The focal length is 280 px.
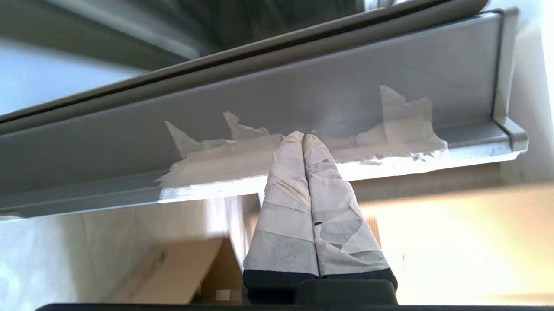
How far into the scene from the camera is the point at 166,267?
1.333 m

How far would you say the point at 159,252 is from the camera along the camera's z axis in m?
1.429

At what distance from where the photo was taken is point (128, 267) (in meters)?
1.287

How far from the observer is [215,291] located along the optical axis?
58.04 inches

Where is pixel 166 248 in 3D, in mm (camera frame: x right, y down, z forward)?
(-553, 460, 1422)

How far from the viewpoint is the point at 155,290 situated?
1.223m

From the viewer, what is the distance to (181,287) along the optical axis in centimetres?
116.6

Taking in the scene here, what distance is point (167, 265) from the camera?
4.414 feet

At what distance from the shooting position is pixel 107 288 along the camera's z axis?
115.9 centimetres

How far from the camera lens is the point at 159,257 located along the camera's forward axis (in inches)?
55.68
